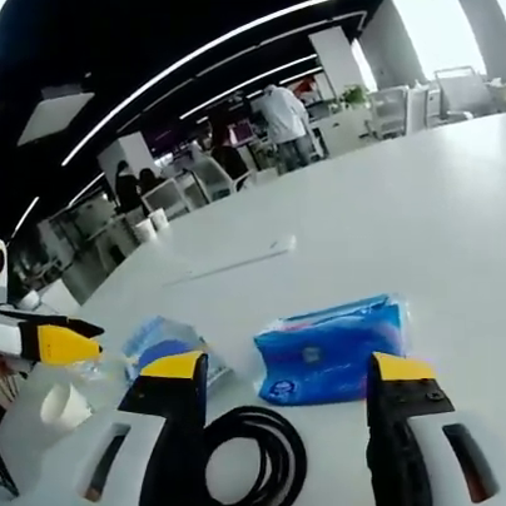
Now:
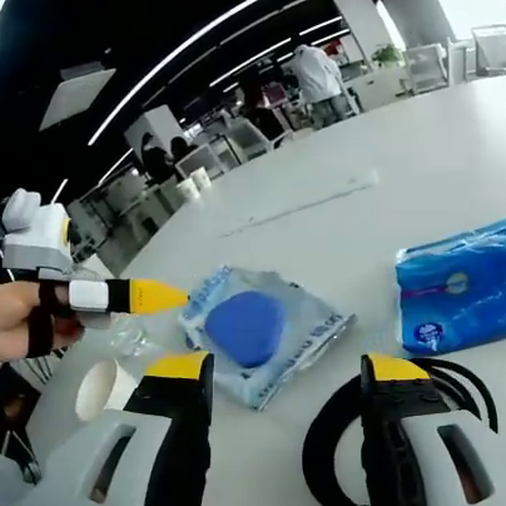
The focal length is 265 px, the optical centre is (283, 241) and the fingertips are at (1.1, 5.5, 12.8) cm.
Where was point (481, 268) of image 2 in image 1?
[333, 343]
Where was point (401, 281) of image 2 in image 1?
[261, 348]
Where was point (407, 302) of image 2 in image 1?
[270, 363]
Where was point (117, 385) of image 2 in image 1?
[68, 409]
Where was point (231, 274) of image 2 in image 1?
[162, 324]
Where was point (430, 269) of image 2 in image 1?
[283, 342]
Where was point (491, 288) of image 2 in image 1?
[342, 359]
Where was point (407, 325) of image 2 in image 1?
[268, 380]
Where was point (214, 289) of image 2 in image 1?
[148, 335]
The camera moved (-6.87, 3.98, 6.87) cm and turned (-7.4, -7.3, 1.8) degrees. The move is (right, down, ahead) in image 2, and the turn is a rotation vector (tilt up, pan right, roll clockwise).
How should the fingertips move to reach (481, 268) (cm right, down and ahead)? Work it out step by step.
Same point in image 1: (333, 343)
Lens distortion: too large to triangulate
Depth by eye ≈ 15.0 cm
Right of the camera ≈ 14.1 cm
Down from the camera ≈ 1.9 cm
Offset = (right, down, depth) - fingertips = (14.1, 1.9, 15.0) - (1.1, 5.5, 12.8) = (13.0, -3.6, 2.2) cm
Is that point where the fingertips would close? no
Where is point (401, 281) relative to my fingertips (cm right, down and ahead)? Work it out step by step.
Same point in image 1: (261, 348)
Lens distortion: too large to triangulate
Depth by eye ≈ 16.6 cm
Right of the camera ≈ 8.0 cm
Down from the camera ≈ 2.7 cm
Offset = (right, down, depth) - fingertips = (8.0, 2.7, 16.6) - (1.1, 5.5, 12.8) = (6.9, -2.8, 3.8) cm
Is that point where the fingertips would close? no
